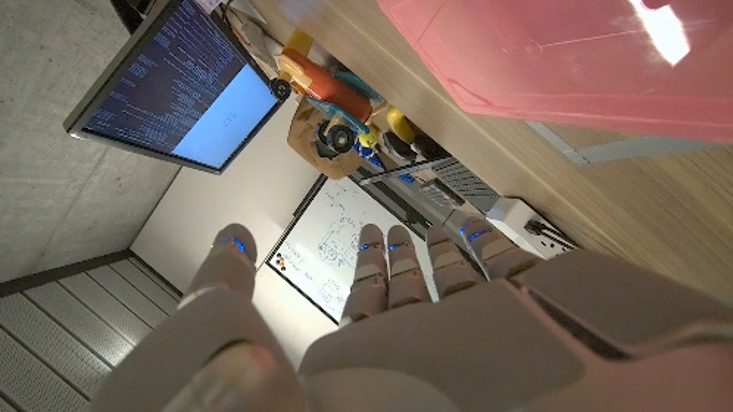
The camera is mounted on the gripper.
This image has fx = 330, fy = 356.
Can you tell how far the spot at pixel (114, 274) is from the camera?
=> About 195.5cm.
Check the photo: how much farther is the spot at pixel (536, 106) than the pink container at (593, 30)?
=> About 6.4cm.
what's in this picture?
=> a robot hand reaches out beside a wooden table with a pink plastic container and some colorful toys on it, with a monitor and a whiteboard in the background.
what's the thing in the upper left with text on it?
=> that's a monitor with a dark window of text on its screen.
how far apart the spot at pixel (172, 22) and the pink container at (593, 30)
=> About 73.0cm.
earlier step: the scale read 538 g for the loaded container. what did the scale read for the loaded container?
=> it read 538 g.
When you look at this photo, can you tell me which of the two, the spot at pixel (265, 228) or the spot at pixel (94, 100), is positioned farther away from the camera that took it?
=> The spot at pixel (265, 228).
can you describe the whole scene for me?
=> it's an indoor workspace seen at a tilt, with a grey robot hand in the foreground and a wooden tabletop running along the right side. a pink translucent container, some bright toys and a white power strip are on or near the table. behind them there's a lit monitor, a whiteboard with writing on it and a plain concrete surface.
